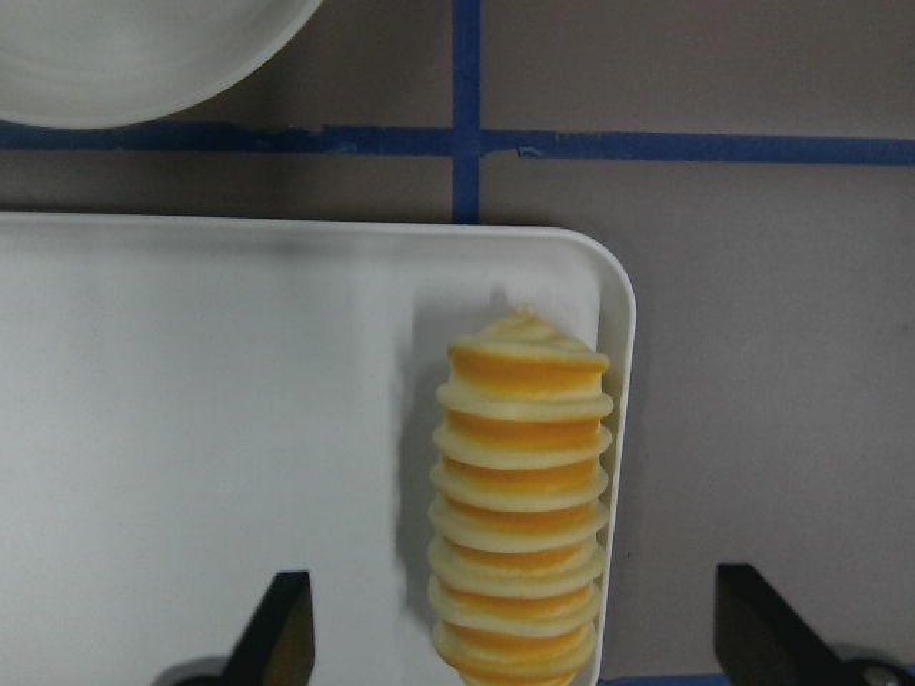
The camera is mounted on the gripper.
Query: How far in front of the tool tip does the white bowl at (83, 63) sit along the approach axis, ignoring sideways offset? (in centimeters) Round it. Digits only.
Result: 8
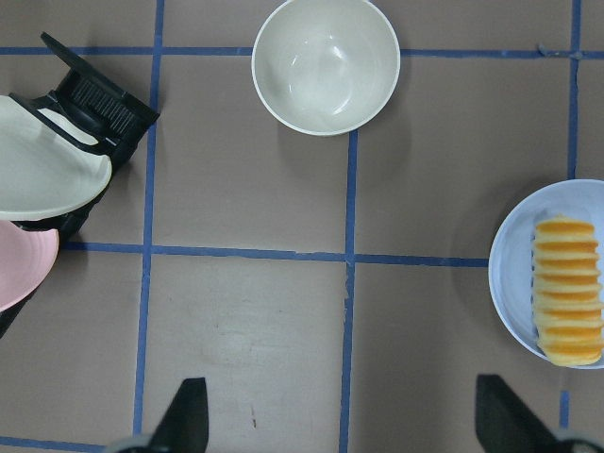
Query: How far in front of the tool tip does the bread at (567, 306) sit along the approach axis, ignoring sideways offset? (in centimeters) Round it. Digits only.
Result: 27
